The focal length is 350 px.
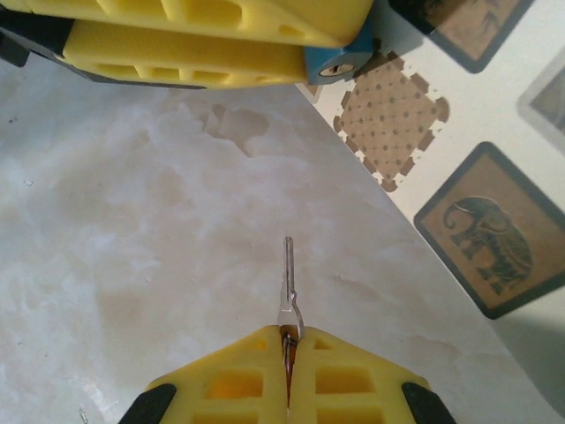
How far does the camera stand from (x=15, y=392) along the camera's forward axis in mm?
155

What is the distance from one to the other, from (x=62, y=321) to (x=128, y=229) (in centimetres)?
5.3

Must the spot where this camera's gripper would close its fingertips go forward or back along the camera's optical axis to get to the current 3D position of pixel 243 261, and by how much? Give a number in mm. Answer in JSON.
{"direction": "forward", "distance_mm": 72}

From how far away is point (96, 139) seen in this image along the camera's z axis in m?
0.211

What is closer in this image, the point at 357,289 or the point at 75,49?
the point at 75,49

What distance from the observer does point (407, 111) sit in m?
0.080

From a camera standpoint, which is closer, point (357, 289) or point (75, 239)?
point (357, 289)

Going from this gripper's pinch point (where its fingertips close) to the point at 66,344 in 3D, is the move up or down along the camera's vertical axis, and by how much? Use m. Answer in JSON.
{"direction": "down", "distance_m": 0.025}

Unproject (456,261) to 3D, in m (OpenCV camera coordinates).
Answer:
(0.041, 0.011, 0.081)

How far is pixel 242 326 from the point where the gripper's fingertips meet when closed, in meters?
0.064

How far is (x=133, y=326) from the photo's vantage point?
160mm

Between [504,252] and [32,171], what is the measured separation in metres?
0.243

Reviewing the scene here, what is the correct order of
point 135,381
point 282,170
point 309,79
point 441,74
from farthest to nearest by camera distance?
point 282,170 > point 135,381 > point 309,79 > point 441,74

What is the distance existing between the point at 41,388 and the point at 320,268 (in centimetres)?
13.6

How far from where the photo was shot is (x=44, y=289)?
0.571 ft

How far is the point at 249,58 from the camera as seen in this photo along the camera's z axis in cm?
8.6

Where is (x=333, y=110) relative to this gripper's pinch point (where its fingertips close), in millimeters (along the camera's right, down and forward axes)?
(15, -67, 11)

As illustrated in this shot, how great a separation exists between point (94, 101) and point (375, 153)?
0.207 meters

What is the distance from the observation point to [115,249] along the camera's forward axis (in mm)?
178

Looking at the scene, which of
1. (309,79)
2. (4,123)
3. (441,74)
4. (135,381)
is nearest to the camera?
(441,74)

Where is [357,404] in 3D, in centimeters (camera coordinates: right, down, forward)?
(1.3, 3.2, 5.9)

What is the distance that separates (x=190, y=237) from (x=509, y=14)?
0.497 ft

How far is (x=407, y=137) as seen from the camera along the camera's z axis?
0.270ft

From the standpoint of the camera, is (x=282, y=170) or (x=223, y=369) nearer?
(x=223, y=369)

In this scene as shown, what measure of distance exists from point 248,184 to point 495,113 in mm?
133

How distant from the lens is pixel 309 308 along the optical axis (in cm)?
15.2

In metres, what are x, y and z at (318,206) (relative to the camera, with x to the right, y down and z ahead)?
(0.018, -0.005, 0.172)
